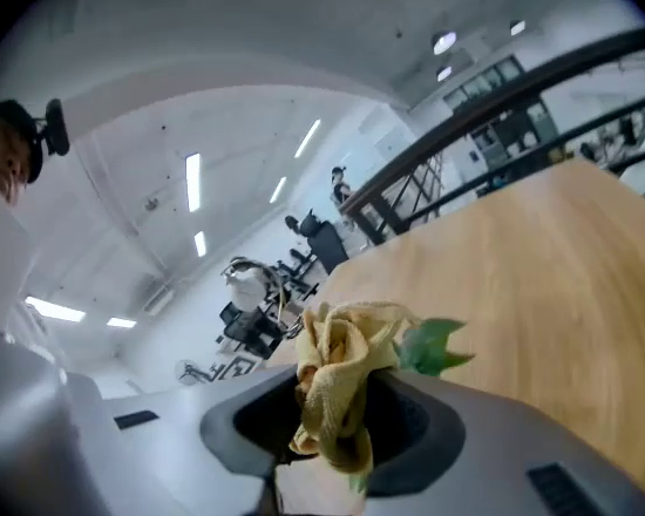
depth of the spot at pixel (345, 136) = 4378 mm
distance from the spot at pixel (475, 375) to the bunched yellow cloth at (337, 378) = 217 mm
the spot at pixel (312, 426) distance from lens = 67 mm
